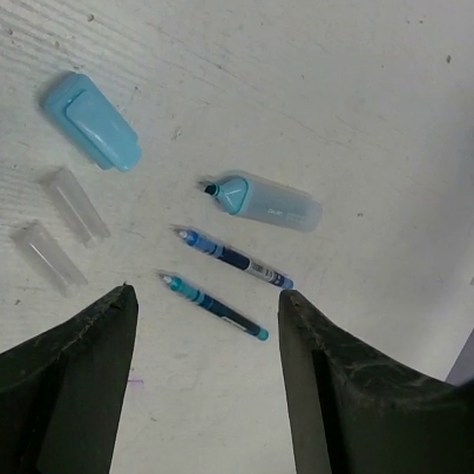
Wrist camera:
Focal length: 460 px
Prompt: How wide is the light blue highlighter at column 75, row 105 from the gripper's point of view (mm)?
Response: 23 mm

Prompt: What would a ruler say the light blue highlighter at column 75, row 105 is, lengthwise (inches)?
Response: 1.8 in

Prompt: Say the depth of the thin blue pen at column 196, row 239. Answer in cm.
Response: 27.3 cm

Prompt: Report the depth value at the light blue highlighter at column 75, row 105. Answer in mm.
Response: 190 mm

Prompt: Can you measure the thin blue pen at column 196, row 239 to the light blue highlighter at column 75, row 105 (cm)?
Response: 10.9 cm

